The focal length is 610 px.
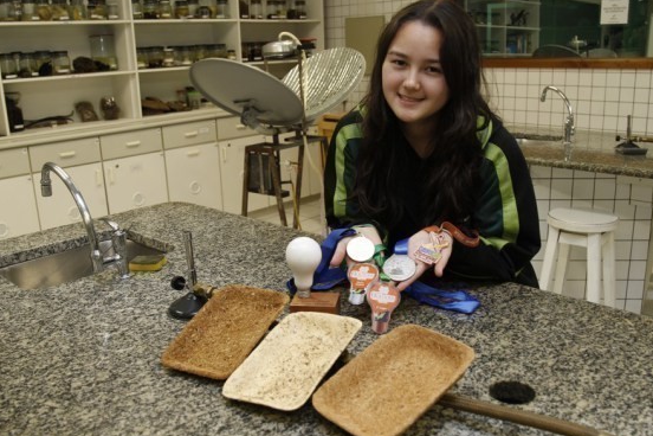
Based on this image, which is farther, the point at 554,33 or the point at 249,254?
the point at 554,33

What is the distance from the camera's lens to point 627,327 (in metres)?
1.17

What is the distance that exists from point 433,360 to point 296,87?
156cm

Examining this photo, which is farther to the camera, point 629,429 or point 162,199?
point 162,199

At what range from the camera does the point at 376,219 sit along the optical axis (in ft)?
5.00

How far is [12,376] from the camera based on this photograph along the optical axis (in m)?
1.07

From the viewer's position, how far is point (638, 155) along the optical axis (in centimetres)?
277

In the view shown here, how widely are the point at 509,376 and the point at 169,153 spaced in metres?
3.57

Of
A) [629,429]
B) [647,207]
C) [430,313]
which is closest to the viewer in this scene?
[629,429]

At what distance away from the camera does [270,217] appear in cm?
495

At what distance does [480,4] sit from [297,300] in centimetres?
368

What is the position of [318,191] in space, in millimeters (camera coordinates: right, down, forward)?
(-68, -235, 5354)

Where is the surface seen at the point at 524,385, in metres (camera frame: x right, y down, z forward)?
(0.32, 0.27, 0.98)

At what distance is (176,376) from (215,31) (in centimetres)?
420

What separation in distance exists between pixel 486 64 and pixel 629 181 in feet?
6.09

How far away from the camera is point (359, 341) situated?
1.16m

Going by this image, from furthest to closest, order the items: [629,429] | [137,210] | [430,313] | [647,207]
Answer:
1. [647,207]
2. [137,210]
3. [430,313]
4. [629,429]

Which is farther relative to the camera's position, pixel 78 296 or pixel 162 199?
pixel 162 199

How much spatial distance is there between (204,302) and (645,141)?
7.81 ft

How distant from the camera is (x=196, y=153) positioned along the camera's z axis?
438cm

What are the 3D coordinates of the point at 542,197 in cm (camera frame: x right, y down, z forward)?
(100, -10, 283)

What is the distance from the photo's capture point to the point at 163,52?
4.37 meters

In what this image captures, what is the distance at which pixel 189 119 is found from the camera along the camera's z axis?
4298 mm
